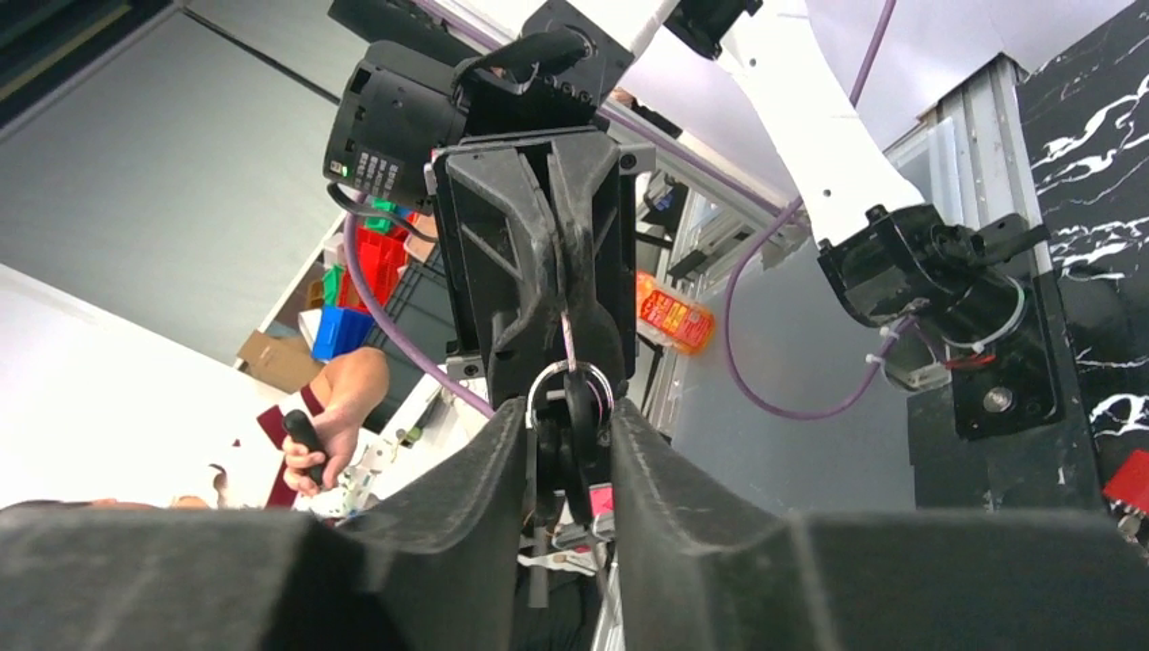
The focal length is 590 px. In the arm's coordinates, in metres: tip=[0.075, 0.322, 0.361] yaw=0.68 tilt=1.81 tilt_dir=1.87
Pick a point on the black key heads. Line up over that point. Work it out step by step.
Black key heads: pixel (583, 423)
Spot straight below the gripper: below the picture
Gap right in the picture ≈ 0.003 m
Gap up in the picture ≈ -0.010 m, after correcting for the viewing angle (in raw pixels, the point is above the landing spot)
Picture right, in the arm's axes = (cos(yaw), sin(yaw)) = (cos(0.68), sin(0.68)) = (0.778, 0.629)
Picture up, in the arm's axes = (-sin(yaw), cos(yaw)) = (-0.629, 0.778)
Move = gap right · picture right + gap up · picture up = 0.003 · (0.778, 0.629) + (-0.010) · (-0.629, 0.778) = (0.009, -0.006) m
Target = tip + move = (0.075, 0.322) + (0.009, -0.006) = (0.084, 0.316) m
Length of the move = √(0.009² + (-0.006)²) = 0.011 m
Lined up before the move (within 0.02 m)? 0.011 < 0.02, so yes
